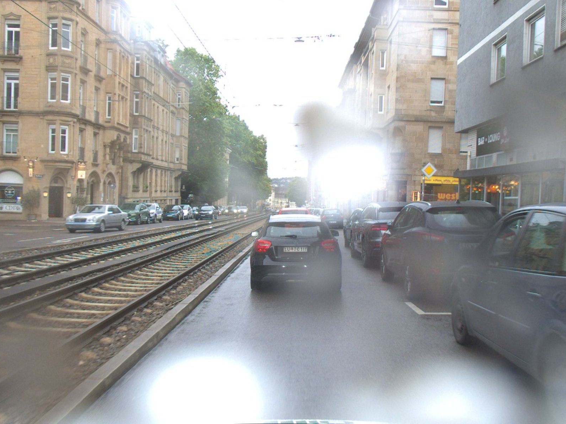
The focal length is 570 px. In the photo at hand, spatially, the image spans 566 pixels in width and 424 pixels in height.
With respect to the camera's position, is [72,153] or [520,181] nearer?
[520,181]

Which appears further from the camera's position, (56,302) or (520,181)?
(520,181)

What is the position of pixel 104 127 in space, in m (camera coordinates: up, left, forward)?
(6.66, 14.70, 46.83)

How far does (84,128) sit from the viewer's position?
43349mm

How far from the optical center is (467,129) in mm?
23221

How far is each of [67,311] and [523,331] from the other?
21.8 ft

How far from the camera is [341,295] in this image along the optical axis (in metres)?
10.3

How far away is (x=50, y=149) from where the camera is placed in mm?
39957

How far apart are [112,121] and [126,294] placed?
39831 millimetres

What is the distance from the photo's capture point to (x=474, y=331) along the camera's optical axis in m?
6.39

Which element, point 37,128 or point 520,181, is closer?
point 520,181

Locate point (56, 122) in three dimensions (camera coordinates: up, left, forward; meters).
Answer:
(5.95, 15.75, 39.51)

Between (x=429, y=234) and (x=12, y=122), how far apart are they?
124 ft

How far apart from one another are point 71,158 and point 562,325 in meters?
40.2

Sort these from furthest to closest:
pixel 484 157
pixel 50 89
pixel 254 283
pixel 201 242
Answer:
pixel 50 89
pixel 201 242
pixel 484 157
pixel 254 283

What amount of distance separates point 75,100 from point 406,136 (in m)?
23.7

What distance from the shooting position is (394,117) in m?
39.4

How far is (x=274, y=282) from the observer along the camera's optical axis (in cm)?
1040

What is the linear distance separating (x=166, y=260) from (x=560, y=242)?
13.6 m

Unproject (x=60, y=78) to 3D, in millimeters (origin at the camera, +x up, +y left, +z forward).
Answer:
(8843, 15422, 39369)

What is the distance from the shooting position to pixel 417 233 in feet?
31.6

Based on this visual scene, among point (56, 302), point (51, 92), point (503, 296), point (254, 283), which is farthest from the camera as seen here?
point (51, 92)

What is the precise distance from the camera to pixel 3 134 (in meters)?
40.2
